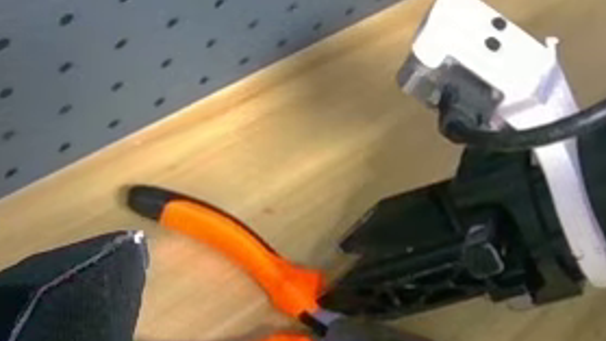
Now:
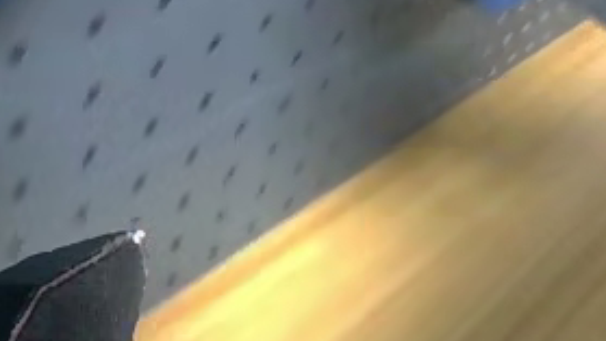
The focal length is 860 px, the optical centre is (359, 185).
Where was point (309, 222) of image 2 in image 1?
[307, 60]
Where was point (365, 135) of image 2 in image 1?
out of view
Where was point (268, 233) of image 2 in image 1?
[262, 68]
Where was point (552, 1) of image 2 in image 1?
out of view
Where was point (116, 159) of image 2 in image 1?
out of view
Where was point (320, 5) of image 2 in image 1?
out of view
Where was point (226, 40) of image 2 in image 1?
out of view
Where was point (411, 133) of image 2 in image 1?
out of view
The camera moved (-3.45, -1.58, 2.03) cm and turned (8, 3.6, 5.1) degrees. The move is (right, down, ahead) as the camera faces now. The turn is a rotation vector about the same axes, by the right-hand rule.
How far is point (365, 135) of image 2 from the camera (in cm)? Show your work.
Match in image 1: out of view, so can't triangulate
Depth ≈ 43.0 cm
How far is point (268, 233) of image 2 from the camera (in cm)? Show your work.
Match in image 1: (262, 68)
Lens distortion: small
Corrected for the turn = (262, 68) rotated by (-8, -3.6, -5.1) degrees = (203, 200)
Parallax in x = 203 - 268 = -65 px
Pixels from centre = 203 - 359 = -156 px
Depth = (focal length × move right - pixels from centre × move ahead) / parallax = (860 × (-3.45) - (-156) × 2.03) / (-65) = (-2967 - (-316.68)) / (-65) = -2650.32 / (-65) = 40.8 cm
